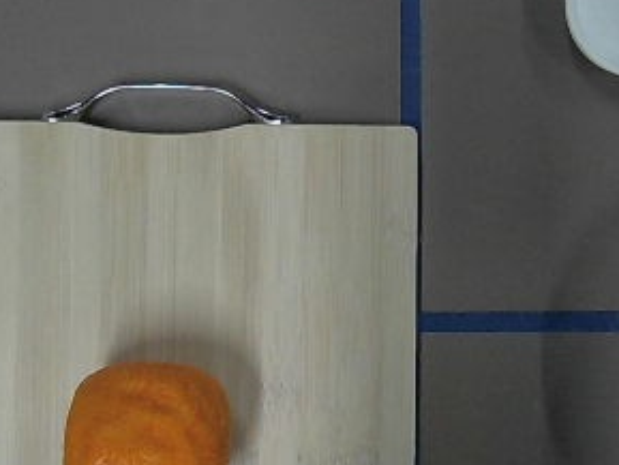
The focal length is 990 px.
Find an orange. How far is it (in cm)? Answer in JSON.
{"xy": [146, 444], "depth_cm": 40.3}
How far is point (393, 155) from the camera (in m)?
0.473
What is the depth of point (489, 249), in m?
0.482
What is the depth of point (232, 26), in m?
0.480
